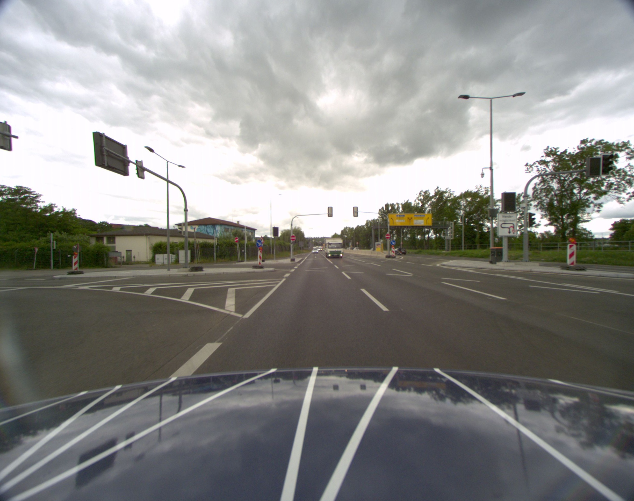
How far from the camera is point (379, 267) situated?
58.4 ft

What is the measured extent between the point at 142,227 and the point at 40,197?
553 inches

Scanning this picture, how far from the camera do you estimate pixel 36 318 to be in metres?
6.24

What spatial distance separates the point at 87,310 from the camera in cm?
707

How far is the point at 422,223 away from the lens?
48.0 m

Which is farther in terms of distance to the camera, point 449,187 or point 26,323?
point 449,187

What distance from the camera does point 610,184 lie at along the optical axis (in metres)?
29.5

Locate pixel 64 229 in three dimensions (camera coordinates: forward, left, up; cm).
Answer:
(4044, 4357, 369)

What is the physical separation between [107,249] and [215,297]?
36184 mm

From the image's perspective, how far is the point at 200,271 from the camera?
16079mm

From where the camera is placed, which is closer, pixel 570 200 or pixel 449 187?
pixel 570 200

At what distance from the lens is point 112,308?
7.13 metres

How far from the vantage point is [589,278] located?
10274 millimetres

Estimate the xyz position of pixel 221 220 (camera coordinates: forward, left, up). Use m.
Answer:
(70.78, 28.64, 9.03)

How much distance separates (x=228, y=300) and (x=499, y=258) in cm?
1610

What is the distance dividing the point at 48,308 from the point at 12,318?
1087mm

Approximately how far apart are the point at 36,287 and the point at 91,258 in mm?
25120

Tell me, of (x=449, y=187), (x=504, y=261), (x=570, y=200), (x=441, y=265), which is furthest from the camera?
(x=449, y=187)

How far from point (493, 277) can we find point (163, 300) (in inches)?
550

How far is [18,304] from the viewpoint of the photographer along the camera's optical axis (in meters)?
7.98

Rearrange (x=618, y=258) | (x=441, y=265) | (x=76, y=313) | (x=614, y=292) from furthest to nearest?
(x=618, y=258), (x=441, y=265), (x=614, y=292), (x=76, y=313)

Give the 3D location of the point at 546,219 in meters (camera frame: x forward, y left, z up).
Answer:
(33.45, -32.47, 4.37)

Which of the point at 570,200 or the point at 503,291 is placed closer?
the point at 503,291
